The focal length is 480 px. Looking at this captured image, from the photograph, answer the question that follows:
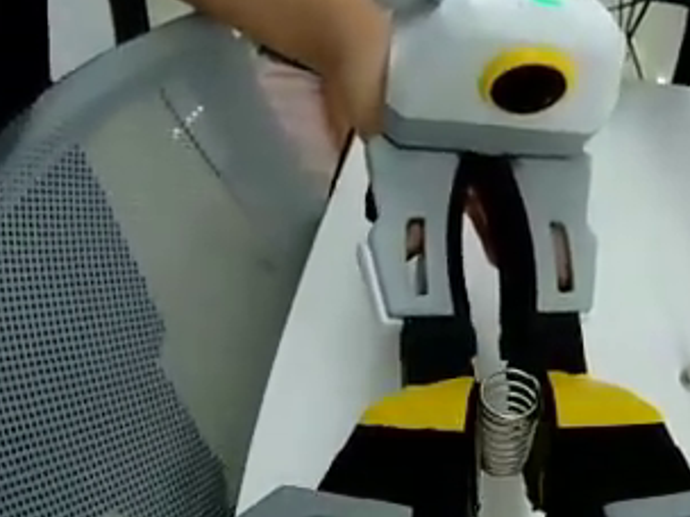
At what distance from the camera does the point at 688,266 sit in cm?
27.8

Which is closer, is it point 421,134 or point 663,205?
point 421,134

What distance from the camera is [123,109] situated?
0.234 m

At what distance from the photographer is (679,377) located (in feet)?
0.734

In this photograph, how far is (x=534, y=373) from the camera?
0.146 metres

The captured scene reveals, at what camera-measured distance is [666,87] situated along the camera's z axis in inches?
18.71

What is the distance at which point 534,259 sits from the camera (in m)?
0.154

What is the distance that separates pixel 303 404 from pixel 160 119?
17.4 centimetres

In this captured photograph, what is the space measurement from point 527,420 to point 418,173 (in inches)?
3.49

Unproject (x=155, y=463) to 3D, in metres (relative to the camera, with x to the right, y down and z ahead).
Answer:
(-0.101, 0.104, 0.214)

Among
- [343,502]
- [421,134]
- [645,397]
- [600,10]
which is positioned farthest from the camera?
[645,397]

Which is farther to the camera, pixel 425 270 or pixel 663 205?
pixel 663 205

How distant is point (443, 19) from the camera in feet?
0.380

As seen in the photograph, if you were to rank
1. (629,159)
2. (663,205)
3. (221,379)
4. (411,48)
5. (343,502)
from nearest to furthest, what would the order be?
1. (343,502)
2. (411,48)
3. (221,379)
4. (663,205)
5. (629,159)

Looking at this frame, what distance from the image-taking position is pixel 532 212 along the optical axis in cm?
15.7

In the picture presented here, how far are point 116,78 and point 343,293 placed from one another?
187 millimetres

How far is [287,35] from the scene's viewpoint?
0.223 metres

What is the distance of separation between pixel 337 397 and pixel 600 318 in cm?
16.5

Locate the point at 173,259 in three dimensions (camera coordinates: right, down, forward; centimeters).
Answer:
(-9.6, 0.4, 25.6)

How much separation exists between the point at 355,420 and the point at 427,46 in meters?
0.191

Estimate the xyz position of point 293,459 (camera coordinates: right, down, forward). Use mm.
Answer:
(-32, 103, 235)

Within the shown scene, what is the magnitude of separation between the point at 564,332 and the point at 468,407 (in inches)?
2.59

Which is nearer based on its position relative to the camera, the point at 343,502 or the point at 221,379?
the point at 343,502
